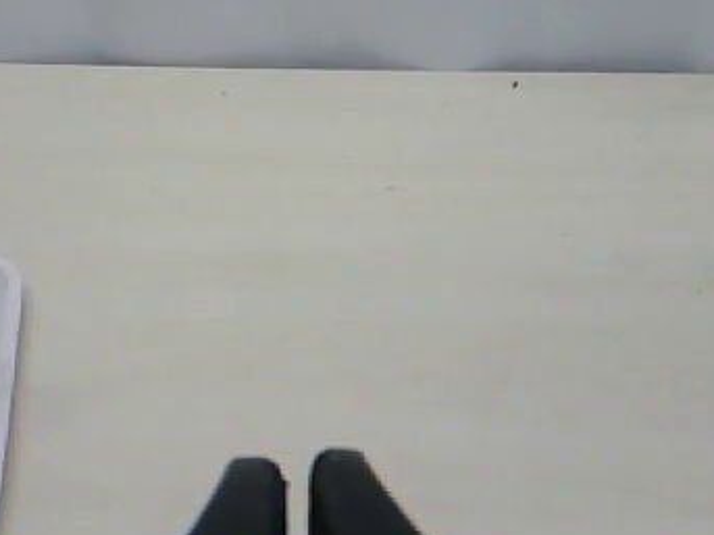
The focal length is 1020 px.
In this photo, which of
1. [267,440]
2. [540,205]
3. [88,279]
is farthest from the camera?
[540,205]

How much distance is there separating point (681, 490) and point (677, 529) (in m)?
0.021

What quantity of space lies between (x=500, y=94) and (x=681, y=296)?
0.238 m

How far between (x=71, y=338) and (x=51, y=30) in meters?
0.326

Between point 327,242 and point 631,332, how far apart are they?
0.151 meters

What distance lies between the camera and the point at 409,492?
0.381 meters

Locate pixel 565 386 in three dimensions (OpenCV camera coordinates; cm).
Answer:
(8.7, 5.0, 44.1)

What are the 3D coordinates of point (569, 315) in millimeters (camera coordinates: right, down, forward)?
(97, 22, 484)

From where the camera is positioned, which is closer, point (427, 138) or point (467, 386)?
point (467, 386)

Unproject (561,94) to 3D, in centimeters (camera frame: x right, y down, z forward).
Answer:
(13.4, -11.4, 70.3)

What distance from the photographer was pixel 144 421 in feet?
1.308

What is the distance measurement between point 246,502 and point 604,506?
0.307 m

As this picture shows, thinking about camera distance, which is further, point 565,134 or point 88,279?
point 565,134

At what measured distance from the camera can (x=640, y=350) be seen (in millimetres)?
467

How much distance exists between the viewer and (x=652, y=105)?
695 millimetres

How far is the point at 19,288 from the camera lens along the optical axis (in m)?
0.459

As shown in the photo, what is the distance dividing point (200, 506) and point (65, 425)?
0.229 ft

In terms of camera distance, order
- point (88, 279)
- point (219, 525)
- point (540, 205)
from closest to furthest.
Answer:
point (219, 525), point (88, 279), point (540, 205)

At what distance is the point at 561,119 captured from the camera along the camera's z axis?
0.668 metres

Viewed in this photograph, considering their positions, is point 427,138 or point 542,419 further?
point 427,138

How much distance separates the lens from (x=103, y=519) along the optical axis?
0.354m

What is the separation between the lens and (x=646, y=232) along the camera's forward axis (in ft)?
1.824

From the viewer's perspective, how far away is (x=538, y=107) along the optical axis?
2.235 feet
